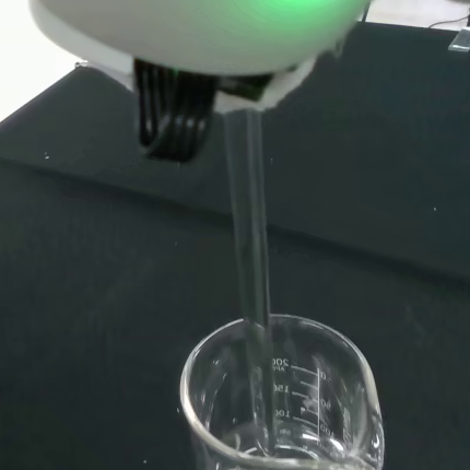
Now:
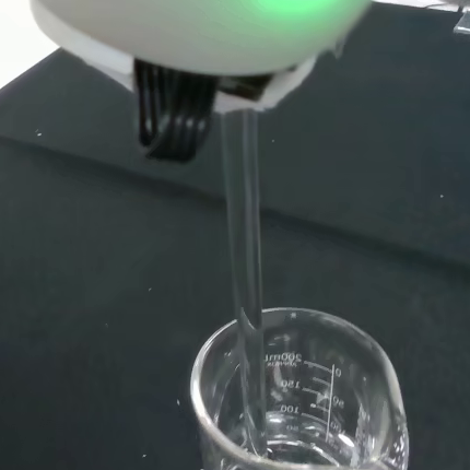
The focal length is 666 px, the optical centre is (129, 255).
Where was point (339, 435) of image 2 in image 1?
[329, 439]
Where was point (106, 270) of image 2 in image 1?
[110, 286]
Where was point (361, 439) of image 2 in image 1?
[347, 441]
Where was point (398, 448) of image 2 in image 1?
[374, 445]
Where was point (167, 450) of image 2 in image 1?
[167, 457]
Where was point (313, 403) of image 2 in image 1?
[302, 407]
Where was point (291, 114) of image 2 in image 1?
[289, 132]
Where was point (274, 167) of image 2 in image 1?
[273, 184]
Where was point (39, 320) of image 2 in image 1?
[46, 335]
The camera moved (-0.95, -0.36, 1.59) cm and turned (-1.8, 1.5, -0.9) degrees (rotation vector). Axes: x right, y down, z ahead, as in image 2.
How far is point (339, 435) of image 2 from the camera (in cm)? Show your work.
Match in image 1: (329, 439)
Lens distortion: small
With the camera's turn undone = (329, 439) rotated by (1.8, -1.5, 0.9) degrees = (306, 418)
Parallax in x = 306 − 339 = -33 px
Pixels from centre = 306 − 129 = 177 px
Depth = (focal length × move right − pixels from centre × move ahead) ÷ parallax = (666 × (-0.95) − 177 × 1.59) ÷ (-33) = (-632.7 − 281.43) ÷ (-33) = -914.13 ÷ (-33) = 27.7 cm
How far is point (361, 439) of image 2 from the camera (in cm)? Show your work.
Match in image 1: (347, 441)
Lens distortion: small
With the camera's turn undone = (347, 441) rotated by (1.8, -1.5, 0.9) degrees = (323, 420)
Parallax in x = 323 − 361 = -38 px
Pixels from centre = 323 − 129 = 194 px
Depth = (focal length × move right − pixels from centre × move ahead) ÷ parallax = (666 × (-0.95) − 194 × 1.59) ÷ (-38) = (-632.7 − 308.46) ÷ (-38) = -941.16 ÷ (-38) = 24.8 cm
